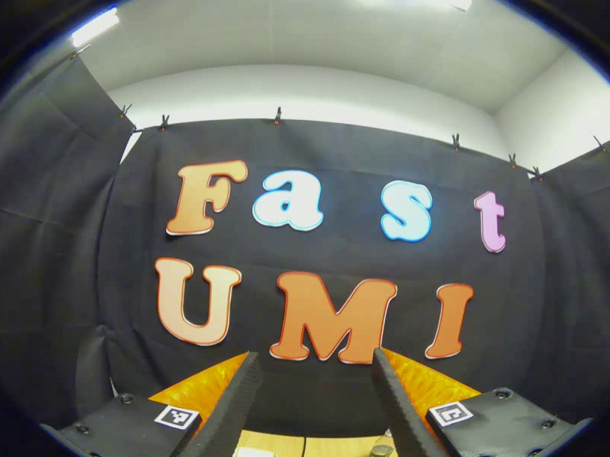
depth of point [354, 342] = 23 inches
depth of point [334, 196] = 28 inches
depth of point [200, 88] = 52 inches
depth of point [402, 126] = 49 inches
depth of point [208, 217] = 28 inches
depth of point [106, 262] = 25 inches
